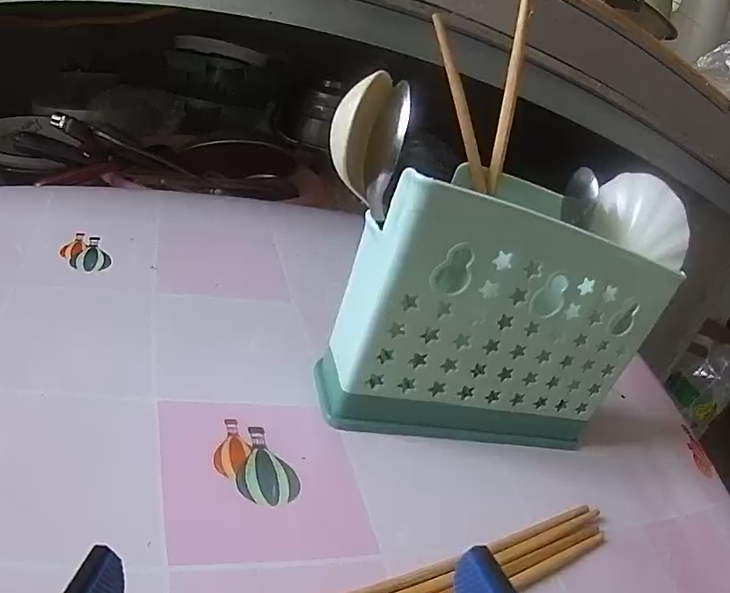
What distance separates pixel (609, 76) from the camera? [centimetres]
45
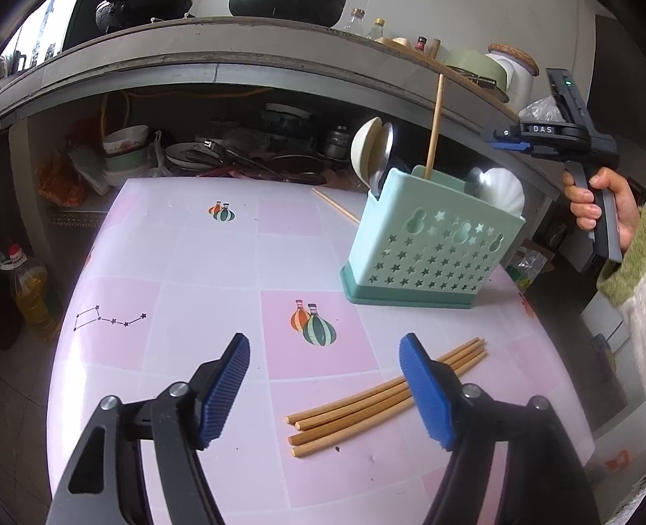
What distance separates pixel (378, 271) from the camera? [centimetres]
25
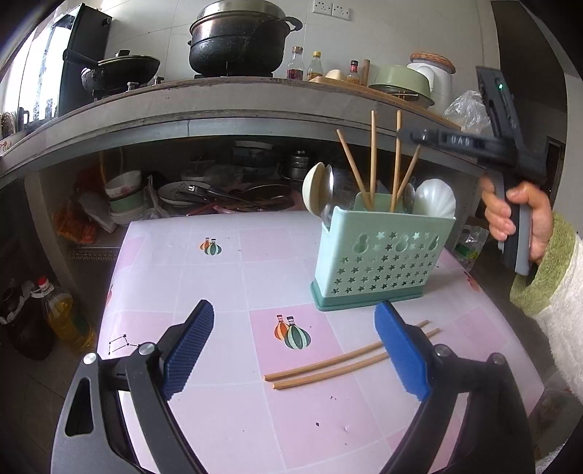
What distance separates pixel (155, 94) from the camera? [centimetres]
29
